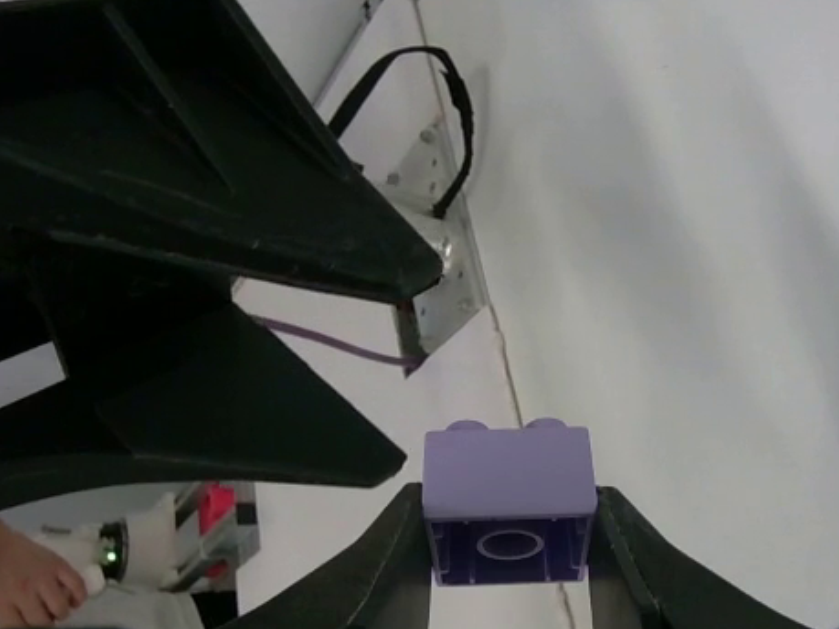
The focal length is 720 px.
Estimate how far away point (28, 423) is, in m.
0.179
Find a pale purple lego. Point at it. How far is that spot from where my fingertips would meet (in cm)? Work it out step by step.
Where the fingertips would meet: pixel (511, 503), depth ≈ 14.9 cm
Pale purple lego: pixel (509, 494), depth ≈ 13.4 cm
Forward = object depth - fingertip depth = 13.4 - 14.9 = -1.5 cm
Right of the fingertips ≈ 0.0 cm
Down from the fingertips ≈ -0.4 cm
Straight-line distance = √(forward² + right² + down²) = √((-1.5)² + 0.0² + (-0.4)²) = 1.6 cm
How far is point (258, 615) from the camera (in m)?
0.083
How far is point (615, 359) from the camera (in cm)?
46.3
